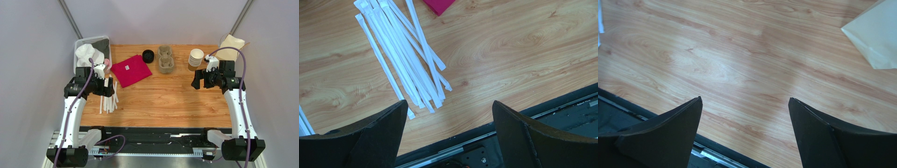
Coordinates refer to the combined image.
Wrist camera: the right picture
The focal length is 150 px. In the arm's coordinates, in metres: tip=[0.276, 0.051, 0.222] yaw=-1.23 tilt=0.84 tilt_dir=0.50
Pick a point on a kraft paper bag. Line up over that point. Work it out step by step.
Kraft paper bag: pixel (875, 35)
Spot straight below the gripper: (761, 85)
Offset right in the image ≈ 0.224 m
Offset up in the image ≈ 0.103 m
Image right, in the arm's axes = (cos(yaw), sin(yaw)) = (cos(-1.23), sin(-1.23)) = (0.334, -0.942)
Image up, in the arm's axes = (-sin(yaw), cos(yaw)) = (0.942, 0.334)
Move = offset right × image right + offset up × image up = 0.224 × (0.334, -0.942) + 0.103 × (0.942, 0.334) = (0.172, -0.177) m
Target = tip + move = (0.276, 0.051) + (0.172, -0.177) = (0.448, -0.126) m
Length of the move = √(0.172² + (-0.177)²) = 0.247 m
Lined up already (within 0.02 m)? 0.247 ≥ 0.02, so no
